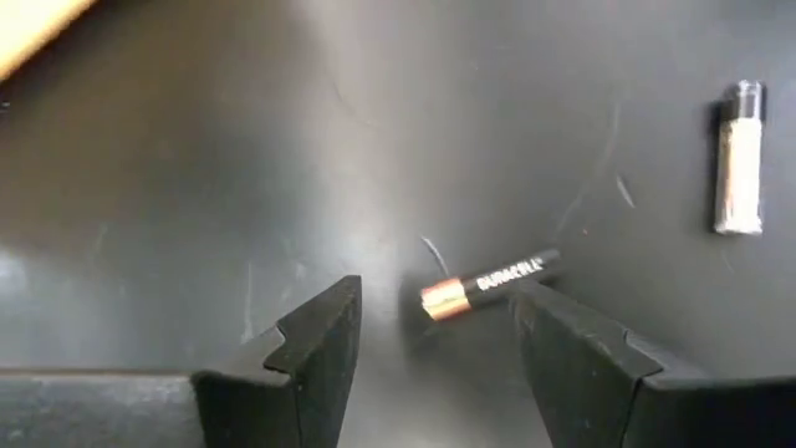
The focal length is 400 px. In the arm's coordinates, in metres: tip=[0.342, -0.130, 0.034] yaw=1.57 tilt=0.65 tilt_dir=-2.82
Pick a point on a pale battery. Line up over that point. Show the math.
Pale battery: pixel (739, 162)
Going straight down, the gripper lands at: (452, 306)
Offset right in the picture ≈ 0.093 m
Offset up in the picture ≈ 0.042 m
Picture right, in the arm's axes = (cos(yaw), sin(yaw)) = (cos(1.57), sin(1.57)) = (0.001, 1.000)
Picture up, in the arm's axes = (-sin(yaw), cos(yaw)) = (-1.000, 0.001)
Move = offset right × picture right + offset up × picture up = 0.093 × (0.001, 1.000) + 0.042 × (-1.000, 0.001) = (-0.042, 0.093) m
Goal = tip + move = (0.342, -0.130) + (-0.042, 0.093) = (0.300, -0.037) m
Distance to move = √((-0.042)² + 0.093²) = 0.102 m
Lined up before moving (within 0.02 m)? 0.102 ≥ 0.02, so no
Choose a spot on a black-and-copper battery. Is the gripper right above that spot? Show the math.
Black-and-copper battery: pixel (489, 283)
Going straight down, the gripper lands at: (452, 306)
Offset right in the picture ≈ 0.012 m
Offset up in the picture ≈ 0.007 m
Picture right, in the arm's axes = (cos(yaw), sin(yaw)) = (cos(1.57), sin(1.57)) = (0.001, 1.000)
Picture up, in the arm's axes = (-sin(yaw), cos(yaw)) = (-1.000, 0.001)
Move = offset right × picture right + offset up × picture up = 0.012 × (0.001, 1.000) + 0.007 × (-1.000, 0.001) = (-0.007, 0.012) m
Goal = tip + move = (0.342, -0.130) + (-0.007, 0.012) = (0.335, -0.118) m
Distance to move = √((-0.007)² + 0.012²) = 0.014 m
Lined up (within 0.02 m)? 0.014 < 0.02, so yes
